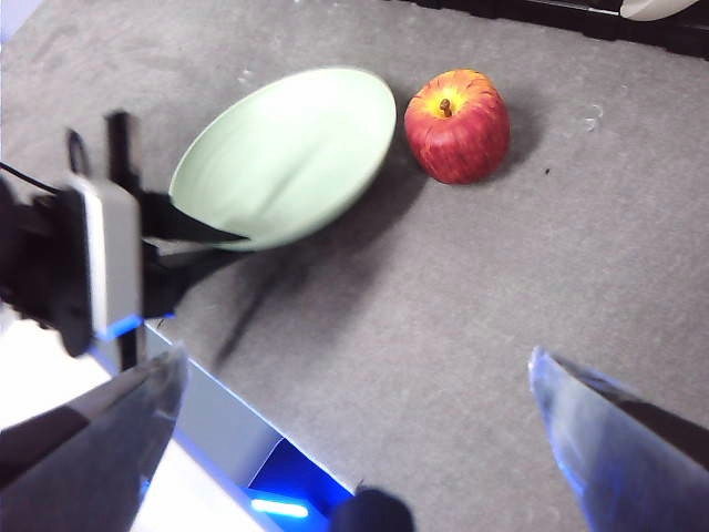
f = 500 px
Query: how far left right up down to get on the apple
[cm] Format: JSON Use signs: + is right and up.
Result: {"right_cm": 6.1, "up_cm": 4.3}
Query: How far must the end effector move forward until its tips are level with the apple in cm? Format: JSON
Result: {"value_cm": 21.7}
Query: What's the spacing between the jaw tips and the green plate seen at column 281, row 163 in cm? Format: JSON
Result: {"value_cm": 31.8}
